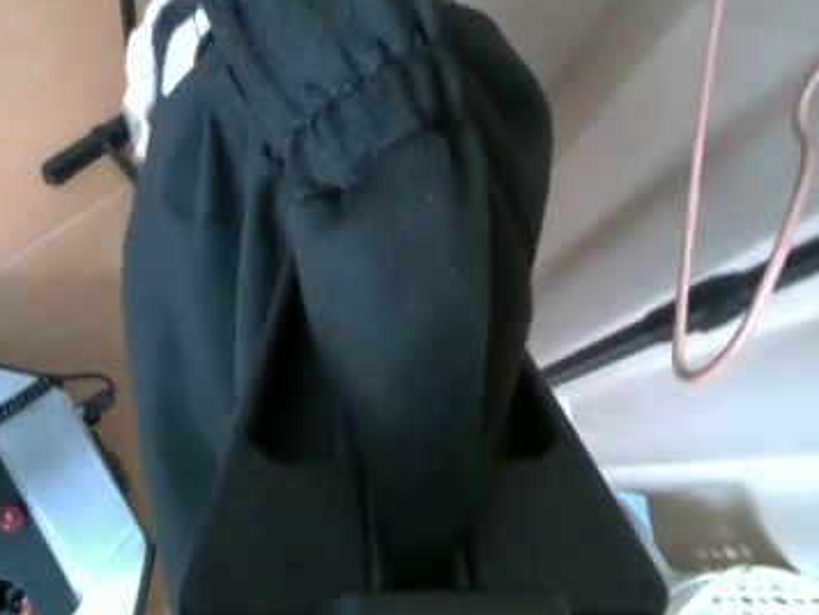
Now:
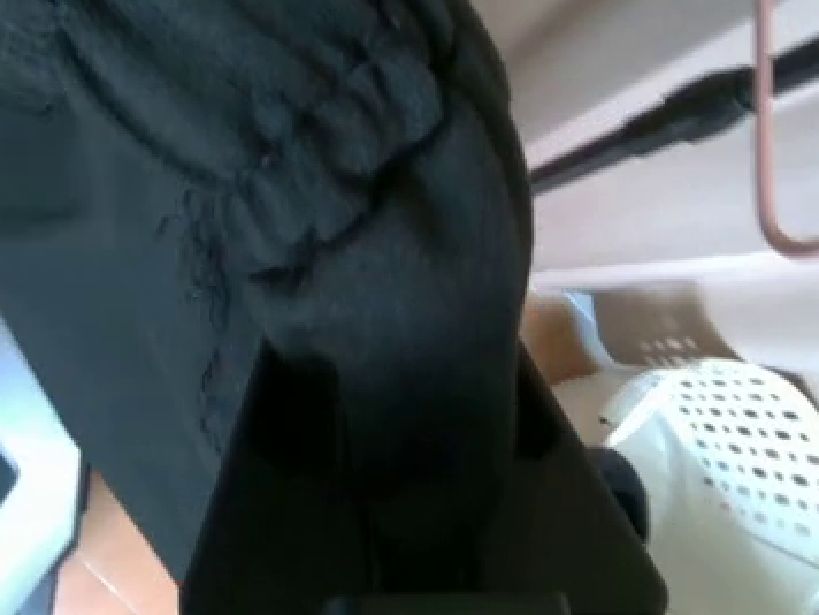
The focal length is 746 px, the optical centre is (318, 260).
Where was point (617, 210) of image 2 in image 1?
[666, 409]
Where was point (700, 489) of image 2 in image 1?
out of view
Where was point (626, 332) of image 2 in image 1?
[682, 539]
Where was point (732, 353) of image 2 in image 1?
[788, 565]
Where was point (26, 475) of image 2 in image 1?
[86, 604]
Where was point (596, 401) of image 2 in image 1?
hidden
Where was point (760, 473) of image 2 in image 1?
out of view
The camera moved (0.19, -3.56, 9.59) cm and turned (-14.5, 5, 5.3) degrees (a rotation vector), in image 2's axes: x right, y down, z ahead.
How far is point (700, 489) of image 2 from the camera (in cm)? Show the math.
Same point in image 1: out of view, so can't triangulate
Depth ≈ 119.3 cm
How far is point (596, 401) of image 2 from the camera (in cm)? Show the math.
Same point in image 1: hidden, so can't triangulate
Depth ≈ 100.2 cm
